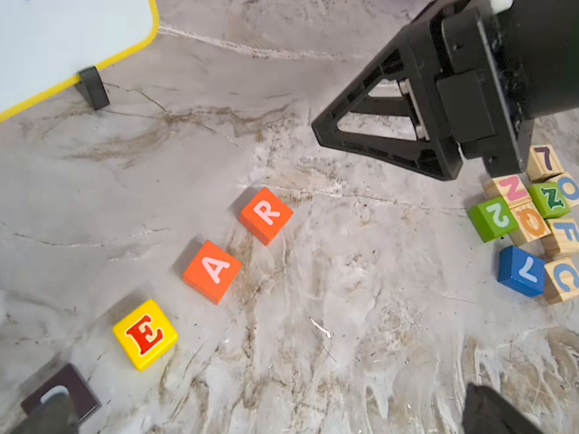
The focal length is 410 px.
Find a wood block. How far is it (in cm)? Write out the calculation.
Position in the image: (267, 214)
Endpoints: (251, 232), (280, 199)
Size in pixels = √((280 − 251)² + (232 − 199)²) = 44 px
True size ≈ 3.2 cm
Distance from the camera = focal length × true size ÷ size in pixels = 410 × 3.2 ÷ 44 = 29.8 cm
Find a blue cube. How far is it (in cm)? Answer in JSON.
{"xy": [522, 269], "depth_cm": 33.3}
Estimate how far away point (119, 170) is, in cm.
31.1
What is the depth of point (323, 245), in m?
0.321
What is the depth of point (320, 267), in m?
0.313
